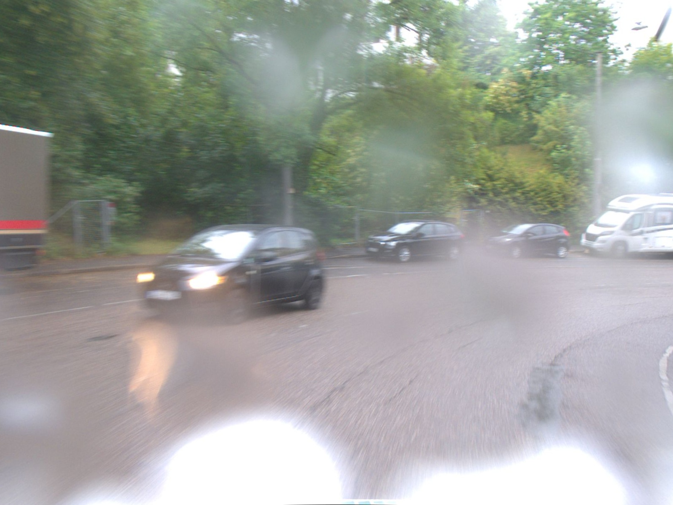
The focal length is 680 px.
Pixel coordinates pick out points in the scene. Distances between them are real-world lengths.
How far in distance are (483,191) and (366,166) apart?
582 centimetres

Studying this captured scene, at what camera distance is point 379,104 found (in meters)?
22.8

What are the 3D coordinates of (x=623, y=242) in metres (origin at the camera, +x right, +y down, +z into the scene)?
(12.86, -0.45, 30.39)

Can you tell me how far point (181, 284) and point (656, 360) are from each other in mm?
7297

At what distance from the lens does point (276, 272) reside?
461 inches

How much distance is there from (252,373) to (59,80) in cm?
1151

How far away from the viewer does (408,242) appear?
83.1ft

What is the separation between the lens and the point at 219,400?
6.19 metres

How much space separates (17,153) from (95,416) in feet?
28.9

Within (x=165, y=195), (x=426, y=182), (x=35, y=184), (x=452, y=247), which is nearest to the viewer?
(x=35, y=184)

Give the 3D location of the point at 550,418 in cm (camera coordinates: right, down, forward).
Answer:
(200, 148, 635)

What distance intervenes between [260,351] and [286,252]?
342 centimetres

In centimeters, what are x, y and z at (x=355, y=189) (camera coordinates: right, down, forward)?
(94, -291, 3296)

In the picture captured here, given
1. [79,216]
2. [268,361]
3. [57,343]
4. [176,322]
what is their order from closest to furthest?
[268,361], [57,343], [176,322], [79,216]

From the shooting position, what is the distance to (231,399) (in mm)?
6151

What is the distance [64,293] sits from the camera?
520 inches

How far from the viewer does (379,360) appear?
849 cm

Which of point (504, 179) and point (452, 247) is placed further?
point (504, 179)

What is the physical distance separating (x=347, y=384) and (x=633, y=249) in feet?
89.1

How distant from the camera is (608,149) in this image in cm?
3912

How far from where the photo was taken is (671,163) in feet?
117

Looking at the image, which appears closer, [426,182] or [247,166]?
[247,166]

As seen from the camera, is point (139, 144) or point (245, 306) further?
point (139, 144)
